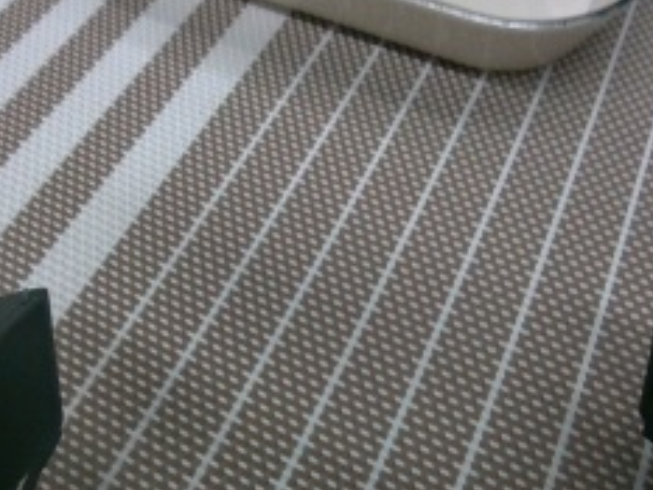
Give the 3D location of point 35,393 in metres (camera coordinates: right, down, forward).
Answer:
(-0.037, 0.019, 0.074)

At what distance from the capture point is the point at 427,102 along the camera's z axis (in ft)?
0.455

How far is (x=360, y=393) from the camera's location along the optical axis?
0.104m

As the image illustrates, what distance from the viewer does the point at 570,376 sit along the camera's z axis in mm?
107

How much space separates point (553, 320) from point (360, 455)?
0.141ft

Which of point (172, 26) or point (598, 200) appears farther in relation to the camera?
point (172, 26)

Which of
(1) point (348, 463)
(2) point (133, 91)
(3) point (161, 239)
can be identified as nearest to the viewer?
(1) point (348, 463)

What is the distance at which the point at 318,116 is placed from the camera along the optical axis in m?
0.136

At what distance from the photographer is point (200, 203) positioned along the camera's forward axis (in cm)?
12.4

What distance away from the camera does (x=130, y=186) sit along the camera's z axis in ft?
0.412

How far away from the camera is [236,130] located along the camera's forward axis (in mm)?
134

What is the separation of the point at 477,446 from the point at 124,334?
0.211 ft

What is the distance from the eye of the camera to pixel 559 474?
0.322 ft

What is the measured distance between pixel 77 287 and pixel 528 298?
0.085 metres

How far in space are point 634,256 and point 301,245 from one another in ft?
0.210

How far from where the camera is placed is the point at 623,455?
0.100 meters

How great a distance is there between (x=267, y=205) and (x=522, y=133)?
2.27 inches

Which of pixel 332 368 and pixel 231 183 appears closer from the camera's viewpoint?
pixel 332 368

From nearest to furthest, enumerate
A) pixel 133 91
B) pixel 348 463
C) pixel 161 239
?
pixel 348 463, pixel 161 239, pixel 133 91

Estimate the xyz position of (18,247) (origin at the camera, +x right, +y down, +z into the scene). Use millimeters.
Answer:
(-61, 1, 118)

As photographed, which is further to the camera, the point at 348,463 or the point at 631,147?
the point at 631,147

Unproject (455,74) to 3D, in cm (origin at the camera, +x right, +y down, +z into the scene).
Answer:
(2.9, -3.9, 14.3)

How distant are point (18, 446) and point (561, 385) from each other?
0.085m
